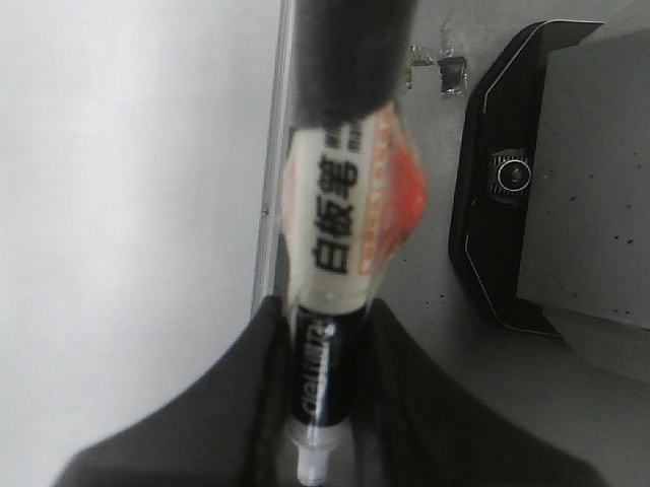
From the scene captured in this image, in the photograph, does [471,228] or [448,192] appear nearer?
[471,228]

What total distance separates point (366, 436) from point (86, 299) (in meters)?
0.198

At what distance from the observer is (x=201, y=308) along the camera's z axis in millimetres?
302

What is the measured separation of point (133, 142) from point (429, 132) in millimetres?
823

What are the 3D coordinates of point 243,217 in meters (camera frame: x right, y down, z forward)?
(-0.053, -0.002, 0.318)

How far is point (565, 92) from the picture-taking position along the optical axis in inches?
28.51

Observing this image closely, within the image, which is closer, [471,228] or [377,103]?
[377,103]

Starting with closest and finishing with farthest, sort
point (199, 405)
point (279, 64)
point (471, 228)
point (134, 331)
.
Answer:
point (199, 405) → point (134, 331) → point (279, 64) → point (471, 228)

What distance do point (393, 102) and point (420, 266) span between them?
952mm

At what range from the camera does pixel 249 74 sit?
1.001ft

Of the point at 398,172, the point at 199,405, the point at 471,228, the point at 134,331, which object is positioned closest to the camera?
the point at 199,405

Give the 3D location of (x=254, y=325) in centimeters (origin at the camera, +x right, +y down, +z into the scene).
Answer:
(-1.5, 2.2, 10.4)

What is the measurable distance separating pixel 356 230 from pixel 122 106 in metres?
0.198

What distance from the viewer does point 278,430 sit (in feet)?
0.296

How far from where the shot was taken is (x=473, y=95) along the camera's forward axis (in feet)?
3.166

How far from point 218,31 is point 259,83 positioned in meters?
0.040

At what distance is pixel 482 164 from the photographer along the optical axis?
35.30 inches

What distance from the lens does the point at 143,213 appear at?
0.866ft

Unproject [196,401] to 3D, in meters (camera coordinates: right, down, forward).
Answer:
(-0.019, 0.027, 0.075)

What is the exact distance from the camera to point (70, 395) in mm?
247

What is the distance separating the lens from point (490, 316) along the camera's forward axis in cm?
91.2

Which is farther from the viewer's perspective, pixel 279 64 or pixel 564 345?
pixel 564 345

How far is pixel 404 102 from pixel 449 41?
148 millimetres
